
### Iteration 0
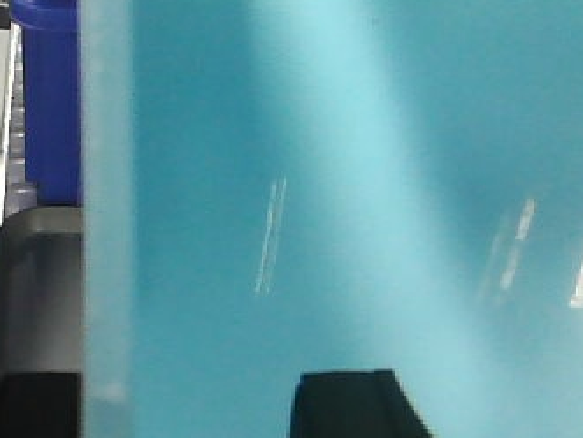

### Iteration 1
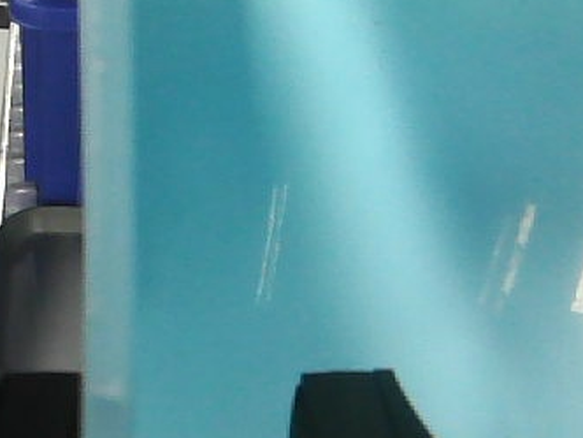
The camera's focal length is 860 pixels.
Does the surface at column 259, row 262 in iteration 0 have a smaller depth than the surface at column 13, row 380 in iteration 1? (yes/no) no
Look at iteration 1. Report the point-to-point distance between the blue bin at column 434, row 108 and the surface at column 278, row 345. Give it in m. 0.071 m
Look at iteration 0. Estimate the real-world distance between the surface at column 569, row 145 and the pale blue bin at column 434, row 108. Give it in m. 0.036 m
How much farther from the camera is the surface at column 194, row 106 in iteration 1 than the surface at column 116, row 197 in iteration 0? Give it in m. 0.123 m
